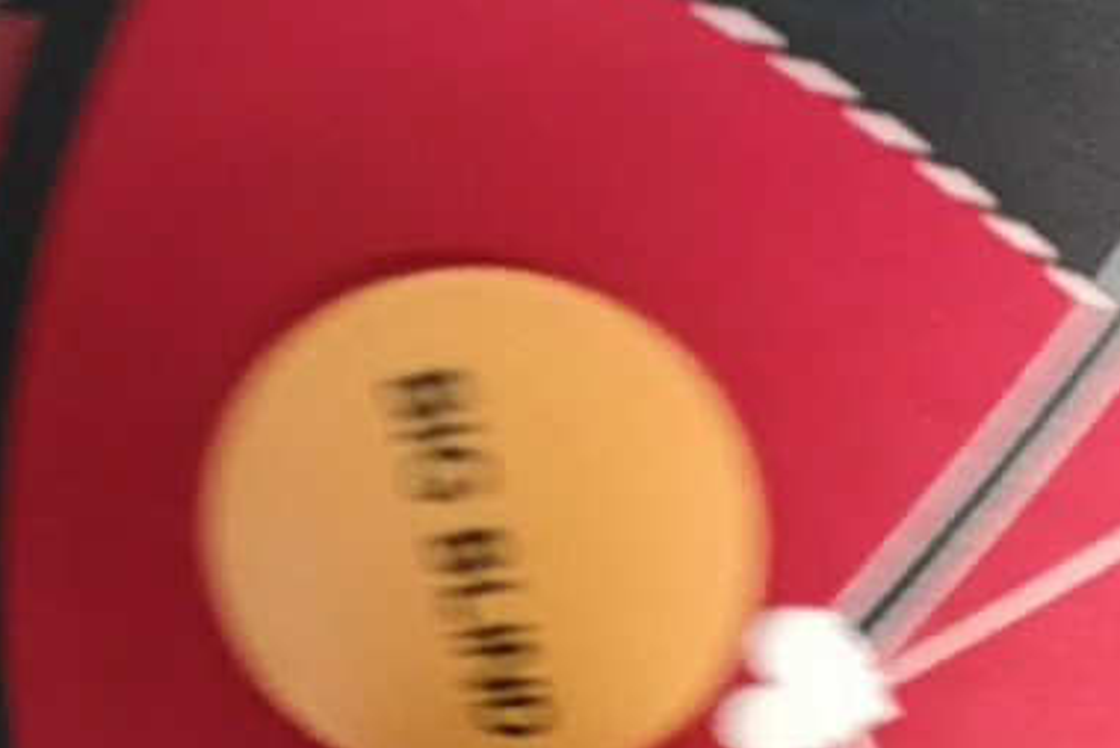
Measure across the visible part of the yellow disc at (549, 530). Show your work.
True span ≈ 5.2 cm
Edges: (202, 530), (763, 530)
Span in pixels = 763 − 202 = 561 px
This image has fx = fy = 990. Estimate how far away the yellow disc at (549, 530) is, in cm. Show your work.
Depth = focal length × true span / span in pixels = 990 × 5.2 / 561 = 9.2 cm
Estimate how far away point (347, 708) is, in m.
0.092
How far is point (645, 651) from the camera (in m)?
0.089
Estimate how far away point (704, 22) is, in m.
0.076
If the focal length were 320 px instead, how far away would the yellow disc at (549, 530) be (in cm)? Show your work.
Depth = focal length × true span / span in pixels = 320 × 5.2 / 561 = 3.0 cm
